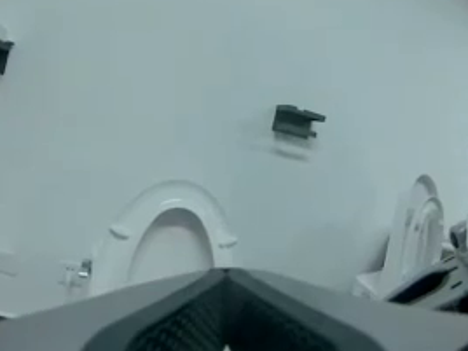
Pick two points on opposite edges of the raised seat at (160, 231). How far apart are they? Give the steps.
Physical size ≈ 30.3 cm
Endpoints: (96, 246), (224, 217)
Apparent size = √((224 − 96)² + (246 − 217)²) = 131 px
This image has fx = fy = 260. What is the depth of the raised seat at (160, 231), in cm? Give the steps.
Depth = focal length × physical size / apparent size = 260 × 30.3 / 131 = 60.1 cm
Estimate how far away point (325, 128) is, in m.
1.086
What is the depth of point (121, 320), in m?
0.066
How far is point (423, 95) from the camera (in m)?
1.296
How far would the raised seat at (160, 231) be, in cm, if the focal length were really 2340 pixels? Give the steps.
Depth = focal length × physical size / apparent size = 2340 × 30.3 / 131 = 541.2 cm
